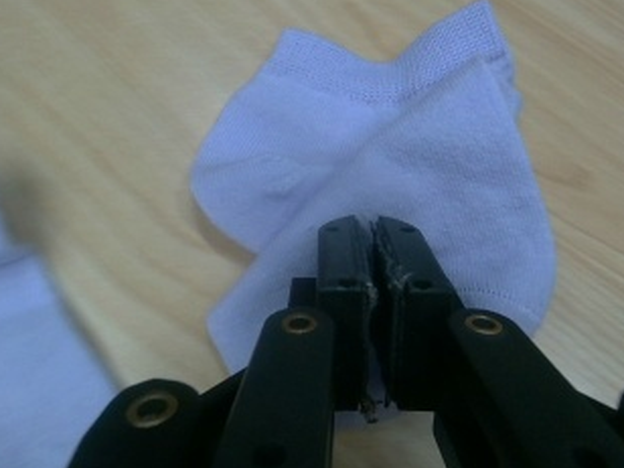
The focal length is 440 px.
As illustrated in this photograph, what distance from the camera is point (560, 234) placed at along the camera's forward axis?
12.6cm

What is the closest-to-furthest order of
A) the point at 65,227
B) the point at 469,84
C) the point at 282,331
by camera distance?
1. the point at 282,331
2. the point at 469,84
3. the point at 65,227

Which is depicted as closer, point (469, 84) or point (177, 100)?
point (469, 84)

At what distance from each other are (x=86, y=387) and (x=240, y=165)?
0.061m

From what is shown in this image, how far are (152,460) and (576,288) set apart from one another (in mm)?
116

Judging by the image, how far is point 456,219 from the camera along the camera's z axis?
96mm

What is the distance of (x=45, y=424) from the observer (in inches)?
3.73

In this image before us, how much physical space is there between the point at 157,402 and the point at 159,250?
62 mm

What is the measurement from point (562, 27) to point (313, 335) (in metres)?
0.158

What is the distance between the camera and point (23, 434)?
9.3 centimetres

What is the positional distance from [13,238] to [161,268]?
39 mm

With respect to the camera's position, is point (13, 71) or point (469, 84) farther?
point (13, 71)

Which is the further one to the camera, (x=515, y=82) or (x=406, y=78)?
(x=515, y=82)

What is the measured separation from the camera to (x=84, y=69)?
0.135 metres

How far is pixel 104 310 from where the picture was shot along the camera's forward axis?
10.9 cm

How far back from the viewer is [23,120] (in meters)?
0.127

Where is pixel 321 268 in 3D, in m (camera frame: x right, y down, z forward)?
(0.002, 0.006, 0.077)

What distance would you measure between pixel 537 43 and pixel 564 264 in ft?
0.273

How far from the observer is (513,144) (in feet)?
0.301

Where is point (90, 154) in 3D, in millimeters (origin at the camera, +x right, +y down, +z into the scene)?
(-62, -22, 124)

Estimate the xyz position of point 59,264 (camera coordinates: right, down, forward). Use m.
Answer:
(-0.064, 0.008, 0.112)

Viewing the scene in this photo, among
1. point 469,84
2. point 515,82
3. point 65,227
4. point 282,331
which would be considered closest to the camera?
point 282,331

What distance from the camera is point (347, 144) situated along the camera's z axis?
109 mm
